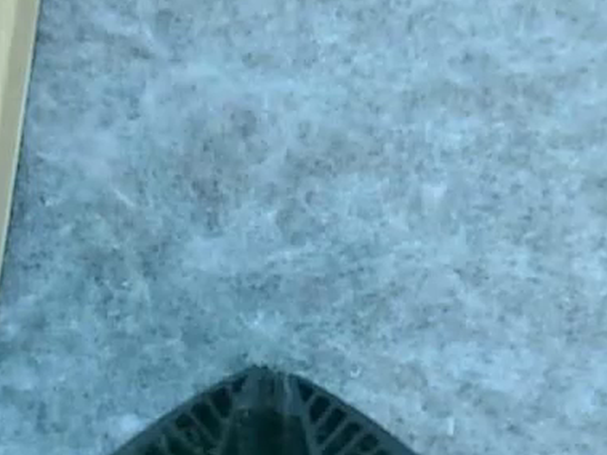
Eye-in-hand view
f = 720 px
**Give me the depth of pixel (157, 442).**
0.103 m

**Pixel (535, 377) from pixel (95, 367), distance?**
0.079 m

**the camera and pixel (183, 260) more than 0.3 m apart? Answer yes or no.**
no

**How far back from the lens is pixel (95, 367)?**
0.133 m

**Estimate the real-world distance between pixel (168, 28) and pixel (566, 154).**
0.079 m

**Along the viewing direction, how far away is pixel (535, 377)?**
0.125 m

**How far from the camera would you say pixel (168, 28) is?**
0.144 m

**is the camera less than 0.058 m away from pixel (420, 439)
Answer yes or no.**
no

